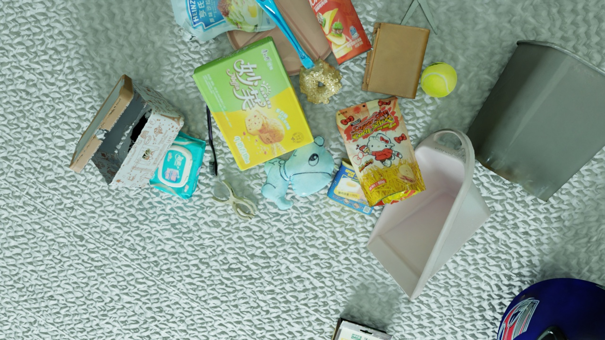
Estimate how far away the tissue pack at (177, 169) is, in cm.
88.9
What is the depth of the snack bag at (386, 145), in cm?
82.1
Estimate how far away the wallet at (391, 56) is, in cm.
82.7
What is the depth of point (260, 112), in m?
0.785
